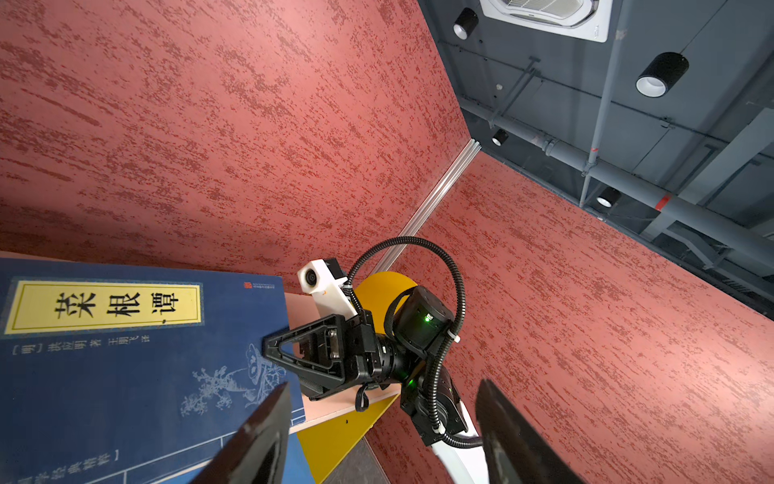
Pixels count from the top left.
Prompt: Panning which way, left or right, would carry the navy book out of view before it ever reaches the centre?
Response: right

Prompt: If I push the navy book from its left side, will it move away from the centre or toward the centre of the photo?
Response: toward the centre

